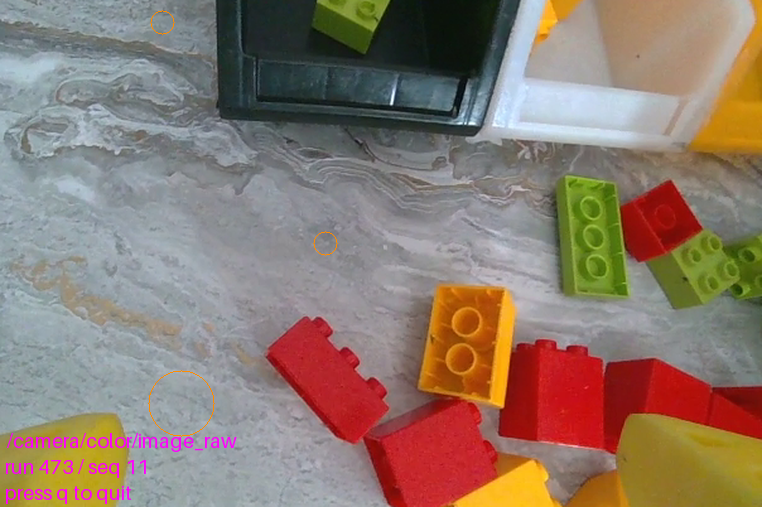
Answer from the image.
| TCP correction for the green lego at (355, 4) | 8 millimetres to the left, then 79 millimetres up |
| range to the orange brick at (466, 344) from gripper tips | 122 millimetres |
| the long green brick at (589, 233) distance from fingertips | 209 millimetres |
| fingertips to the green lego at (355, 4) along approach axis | 208 millimetres |
